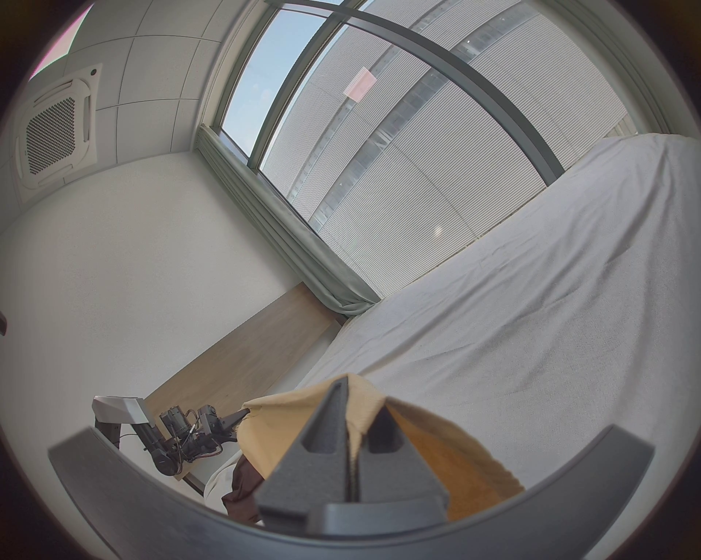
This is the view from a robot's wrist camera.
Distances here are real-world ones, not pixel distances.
### If I drew a straight line from the point at (367,241) to the point at (214,147), how long would it be?
171.8 centimeters

### Determine the distance from the point at (386,193) to the point at (348,338).
89.5 centimeters

### How much distance separates the camera from the point at (510,262)?
45.2 centimeters

### between the point at (477,271) and the point at (348,338) which is further from camera
the point at (348,338)

### What is the depth value of the point at (214,147)?
131.4 centimeters

### Which would the camera see as farther away: the point at (297,325) or the point at (386,193)?
the point at (297,325)

### What is the depth value of the point at (367,241)?
127.1 centimeters

### Find the distance between the point at (477,271) and the point at (510,262).
13.1 centimeters

